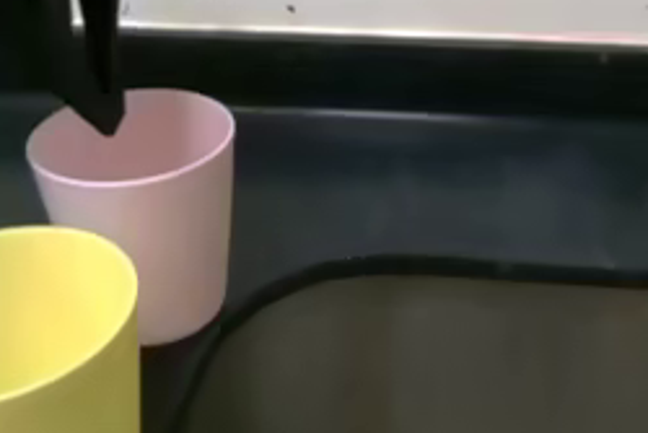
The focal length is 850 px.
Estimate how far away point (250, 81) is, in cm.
50.4
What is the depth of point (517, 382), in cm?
38.3
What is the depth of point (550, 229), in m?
0.400
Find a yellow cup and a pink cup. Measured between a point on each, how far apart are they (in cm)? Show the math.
Yellow cup: pixel (1, 315), depth: about 26.7 cm
Pink cup: pixel (133, 187), depth: about 29.3 cm
Offset in the image plane: about 5.2 cm
Depth offset = 29.3 - 26.7 = 2.6 cm
Total distance = sqrt(offset in the image plane^2 + depth offset^2) = sqrt(5.2^2 + 2.6^2) = 5.8 cm
